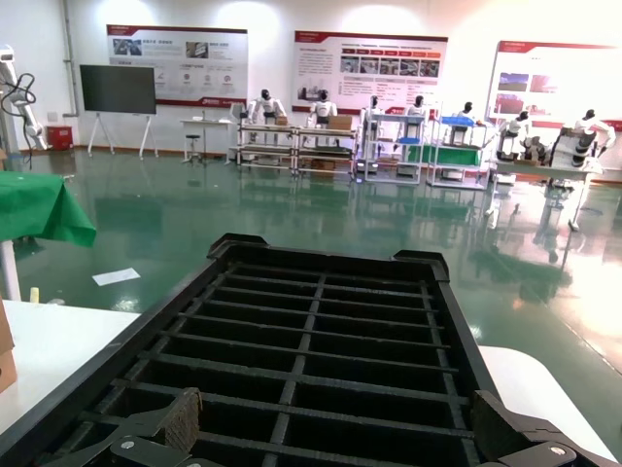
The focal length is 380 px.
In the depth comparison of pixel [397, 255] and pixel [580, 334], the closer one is pixel [397, 255].
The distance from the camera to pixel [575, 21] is six hundred forty-eight centimetres.
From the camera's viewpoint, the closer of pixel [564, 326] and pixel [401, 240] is pixel [564, 326].
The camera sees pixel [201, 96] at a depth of seven hundred fifty-nine centimetres.
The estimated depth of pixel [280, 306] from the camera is forty-nine centimetres.
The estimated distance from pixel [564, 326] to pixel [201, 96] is seven hundred twenty-eight centimetres.
